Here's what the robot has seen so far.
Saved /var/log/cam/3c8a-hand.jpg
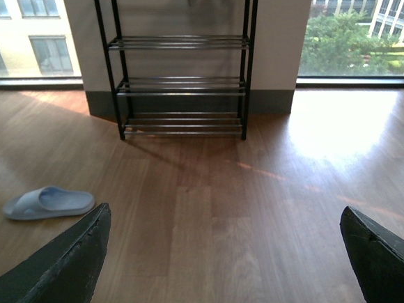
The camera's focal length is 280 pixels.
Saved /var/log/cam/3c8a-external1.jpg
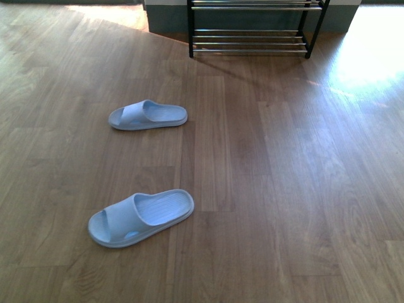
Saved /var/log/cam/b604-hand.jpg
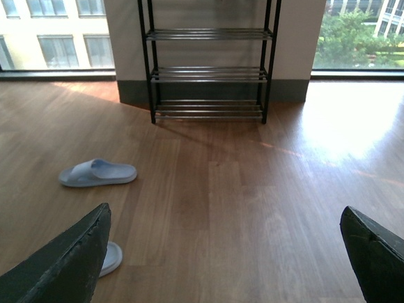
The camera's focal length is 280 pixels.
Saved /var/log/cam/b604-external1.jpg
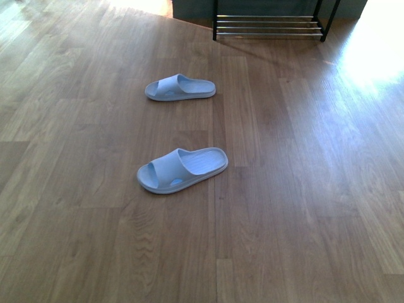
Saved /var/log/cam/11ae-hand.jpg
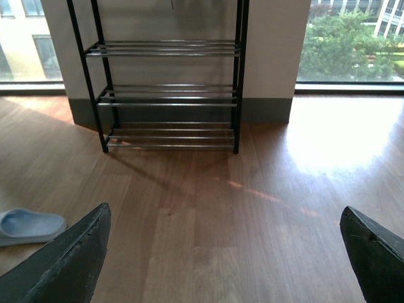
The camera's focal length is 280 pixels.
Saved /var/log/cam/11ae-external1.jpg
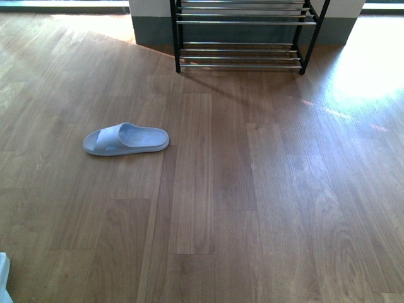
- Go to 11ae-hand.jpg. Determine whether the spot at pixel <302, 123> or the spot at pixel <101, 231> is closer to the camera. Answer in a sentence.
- Of the spot at pixel <302, 123> and the spot at pixel <101, 231>, the lower depth value goes to the spot at pixel <101, 231>.
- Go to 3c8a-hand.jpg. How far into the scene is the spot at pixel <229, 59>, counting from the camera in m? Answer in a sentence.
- The distance from the camera to the spot at pixel <229, 59> is 1.153 meters.
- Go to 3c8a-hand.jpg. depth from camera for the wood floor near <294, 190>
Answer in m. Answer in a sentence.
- The picture puts the wood floor near <294, 190> at a depth of 0.855 meters.
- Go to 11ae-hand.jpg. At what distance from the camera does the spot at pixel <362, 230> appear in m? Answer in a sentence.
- By my estimate, the spot at pixel <362, 230> is 0.085 meters from the camera.
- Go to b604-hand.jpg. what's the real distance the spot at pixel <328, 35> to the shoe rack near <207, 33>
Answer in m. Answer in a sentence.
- Taking depth into account, the spot at pixel <328, 35> and the shoe rack near <207, 33> are 0.868 meters apart.
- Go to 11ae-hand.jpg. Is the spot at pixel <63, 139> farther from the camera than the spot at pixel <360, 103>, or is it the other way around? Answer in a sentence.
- Measured from the camera, the farther of the spot at pixel <63, 139> and the spot at pixel <360, 103> is the spot at pixel <360, 103>.
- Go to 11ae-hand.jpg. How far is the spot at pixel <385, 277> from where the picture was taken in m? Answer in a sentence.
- From the lens, the spot at pixel <385, 277> is about 0.076 meters away.
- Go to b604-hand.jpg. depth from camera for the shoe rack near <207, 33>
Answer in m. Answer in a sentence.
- The shoe rack near <207, 33> is at a depth of 1.173 meters.
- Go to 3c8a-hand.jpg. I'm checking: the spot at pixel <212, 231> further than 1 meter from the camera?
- no
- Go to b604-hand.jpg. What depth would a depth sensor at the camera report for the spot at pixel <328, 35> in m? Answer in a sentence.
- The estimated depth of the spot at pixel <328, 35> from the camera is 1.613 meters.
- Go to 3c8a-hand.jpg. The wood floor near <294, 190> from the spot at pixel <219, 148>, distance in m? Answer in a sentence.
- The wood floor near <294, 190> and the spot at pixel <219, 148> sit about 0.335 meters from each other.
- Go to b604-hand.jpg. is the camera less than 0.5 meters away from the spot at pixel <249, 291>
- no
